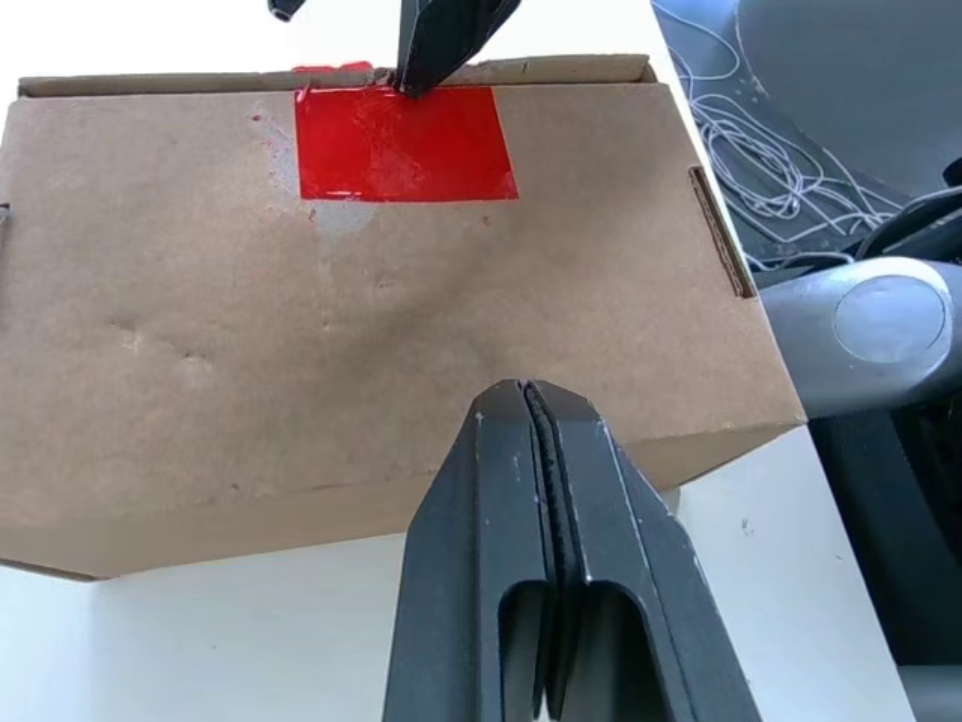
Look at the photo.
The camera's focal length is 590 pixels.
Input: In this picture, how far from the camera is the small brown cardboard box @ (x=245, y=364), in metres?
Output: 0.092 m
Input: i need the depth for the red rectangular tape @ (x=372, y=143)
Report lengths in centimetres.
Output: 11.3 cm
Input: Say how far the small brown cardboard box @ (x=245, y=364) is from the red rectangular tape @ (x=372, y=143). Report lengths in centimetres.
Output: 5.0 cm
